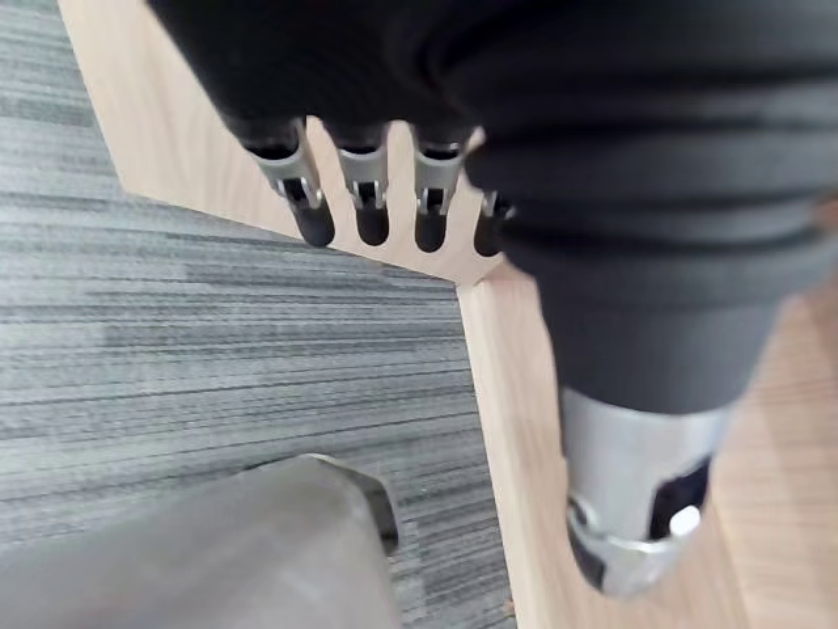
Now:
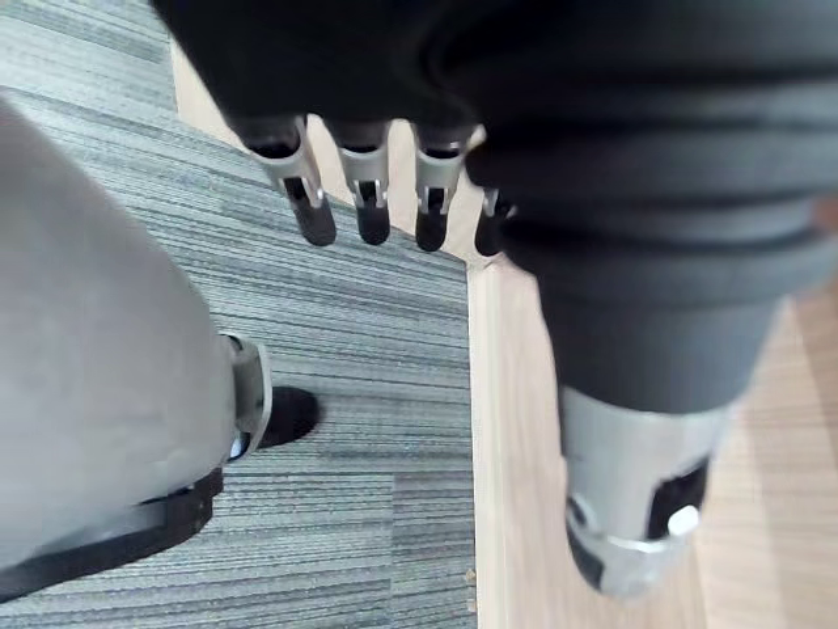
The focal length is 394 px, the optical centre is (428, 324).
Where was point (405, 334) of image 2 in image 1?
[403, 370]
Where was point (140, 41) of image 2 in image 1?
[66, 105]
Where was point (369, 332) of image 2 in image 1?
[366, 374]
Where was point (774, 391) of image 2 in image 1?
[785, 368]
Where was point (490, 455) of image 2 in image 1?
[510, 481]
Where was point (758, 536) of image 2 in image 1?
[788, 515]
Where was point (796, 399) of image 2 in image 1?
[809, 374]
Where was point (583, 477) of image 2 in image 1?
on the gripper
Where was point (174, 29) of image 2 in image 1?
on the gripper
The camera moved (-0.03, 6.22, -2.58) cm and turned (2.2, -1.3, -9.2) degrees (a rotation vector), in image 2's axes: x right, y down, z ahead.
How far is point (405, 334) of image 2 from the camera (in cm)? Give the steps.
Same point in image 1: (403, 370)
Lens distortion: small
With the camera's turn undone = (403, 370) rotated by (-2.2, 1.3, 9.2) degrees = (404, 381)
Shift in y = 381 − 334 = 47 px
Pixels from centre = 381 − 324 = 57 px
Depth = (focal length × move down − pixels from centre × move ahead) / shift = (394 × 6.22 − 57 × (-2.58)) / 47 = (2450.68 − (-147.06)) / 47 = 2597.74 / 47 = 55.3 cm
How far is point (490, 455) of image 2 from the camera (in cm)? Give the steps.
Same point in image 1: (510, 481)
Lens distortion: small
With the camera's turn undone = (510, 481) rotated by (-2.2, 1.3, 9.2) degrees = (493, 512)
Shift in y = 512 − 455 = 57 px
Pixels from centre = 512 − 324 = 188 px
Depth = (focal length × move down − pixels from centre × move ahead) / shift = (394 × 6.22 − 188 × (-2.58)) / 57 = (2450.68 − (-485.04)) / 57 = 2935.72 / 57 = 51.5 cm
